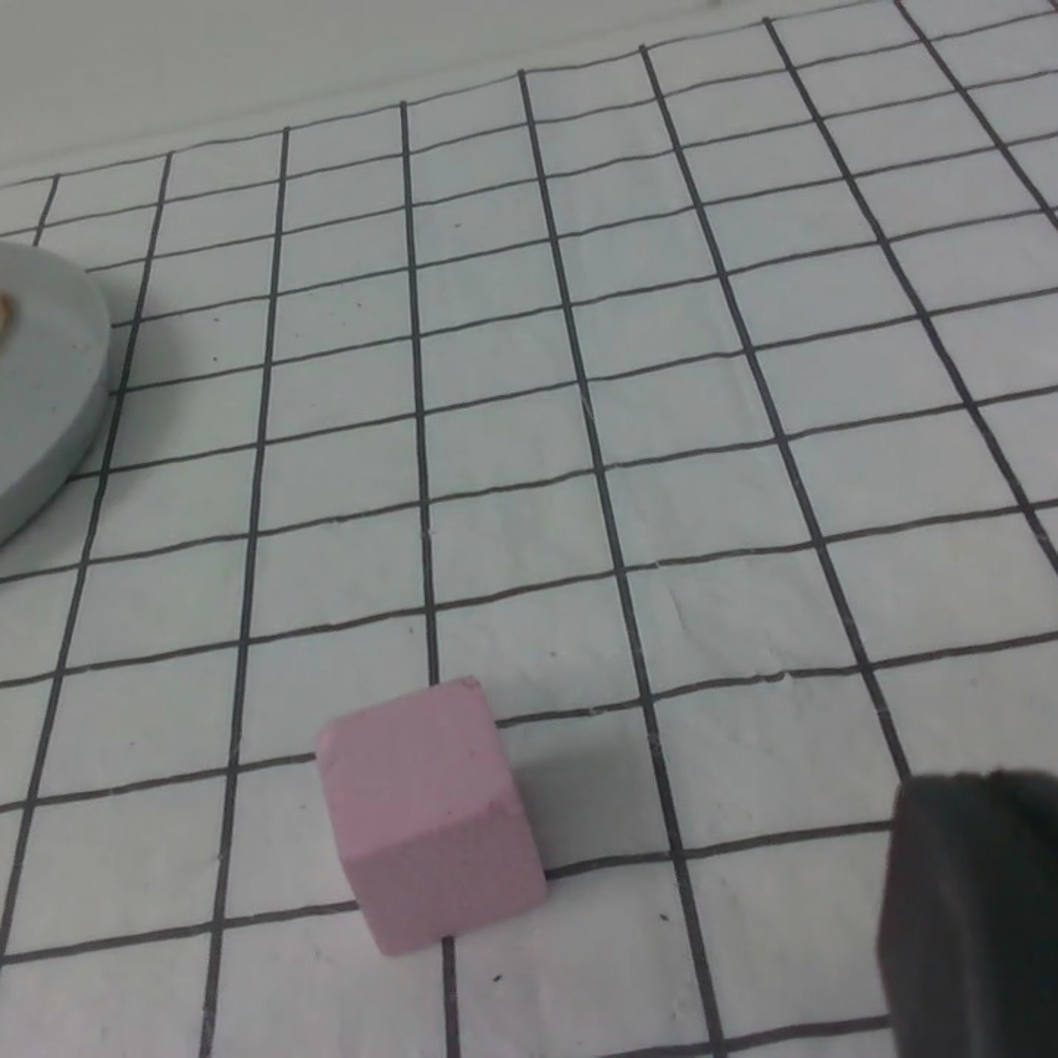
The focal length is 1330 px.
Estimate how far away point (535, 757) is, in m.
0.291
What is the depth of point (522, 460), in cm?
36.2
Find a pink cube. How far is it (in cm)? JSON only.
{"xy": [434, 839], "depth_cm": 24.3}
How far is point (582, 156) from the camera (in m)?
0.470
